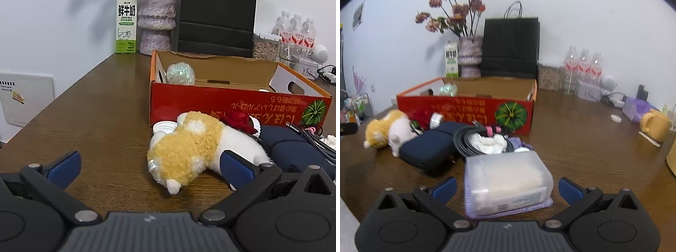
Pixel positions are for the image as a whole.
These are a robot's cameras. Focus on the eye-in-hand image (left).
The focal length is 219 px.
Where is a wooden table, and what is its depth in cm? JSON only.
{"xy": [93, 107], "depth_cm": 38.7}
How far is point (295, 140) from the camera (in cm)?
23.4
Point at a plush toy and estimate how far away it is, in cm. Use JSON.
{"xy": [192, 148], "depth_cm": 21.1}
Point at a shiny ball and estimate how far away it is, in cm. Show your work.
Pixel: (181, 74)
Edge pixels: (166, 73), (194, 73)
Span in the image = 194 - 166 = 28 px
Actual span ~ 6.1 cm
Distance = focal length * actual span / span in the image = 219 * 6.1 / 28 = 47.7 cm
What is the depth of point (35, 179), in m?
0.079
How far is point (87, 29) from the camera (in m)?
0.870
